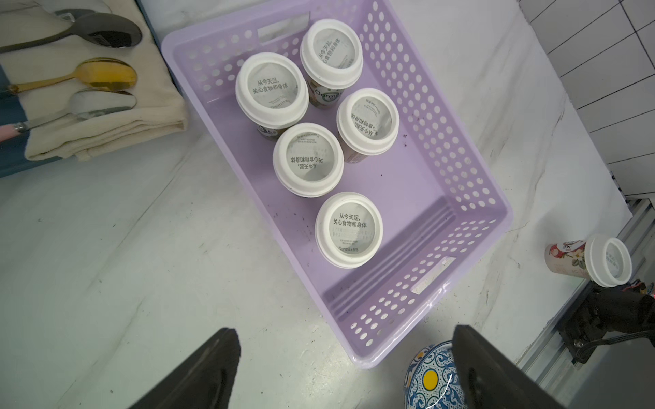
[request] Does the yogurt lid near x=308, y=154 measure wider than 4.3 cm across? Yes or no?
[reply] Yes
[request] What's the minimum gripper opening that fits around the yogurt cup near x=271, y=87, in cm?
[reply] I'd estimate 6.8 cm.
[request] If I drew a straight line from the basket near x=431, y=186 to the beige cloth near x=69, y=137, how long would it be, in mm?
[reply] It comes to 417 mm.
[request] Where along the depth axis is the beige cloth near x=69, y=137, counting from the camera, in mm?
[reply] The depth is 210 mm.
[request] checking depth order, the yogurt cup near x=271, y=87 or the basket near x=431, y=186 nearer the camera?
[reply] The yogurt cup, it seems.
